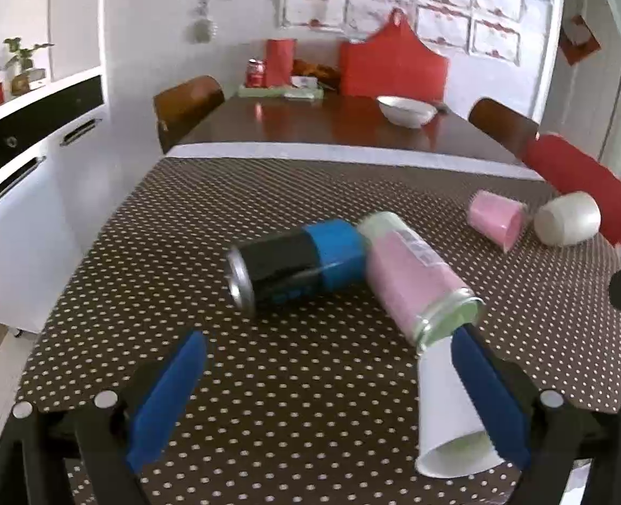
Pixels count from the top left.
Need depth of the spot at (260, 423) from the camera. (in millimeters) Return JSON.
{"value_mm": 214}

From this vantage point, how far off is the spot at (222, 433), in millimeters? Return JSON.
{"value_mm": 204}

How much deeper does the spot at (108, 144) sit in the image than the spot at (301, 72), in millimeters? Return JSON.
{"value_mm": 176}

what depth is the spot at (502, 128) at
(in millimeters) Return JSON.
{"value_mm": 989}

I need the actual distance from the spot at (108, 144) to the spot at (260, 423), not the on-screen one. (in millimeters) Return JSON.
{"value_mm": 1598}

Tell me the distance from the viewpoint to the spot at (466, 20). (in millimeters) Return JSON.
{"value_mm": 1067}

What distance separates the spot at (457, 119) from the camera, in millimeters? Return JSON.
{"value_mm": 994}

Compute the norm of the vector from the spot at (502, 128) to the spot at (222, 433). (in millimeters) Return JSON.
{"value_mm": 1226}

